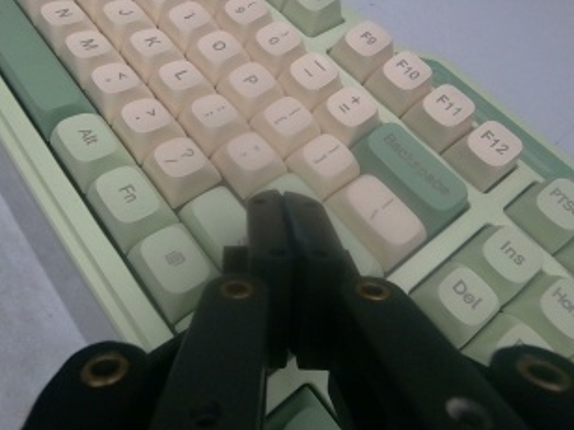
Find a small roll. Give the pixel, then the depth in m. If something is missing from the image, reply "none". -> none
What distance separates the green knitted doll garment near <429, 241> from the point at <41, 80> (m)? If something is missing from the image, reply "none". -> none
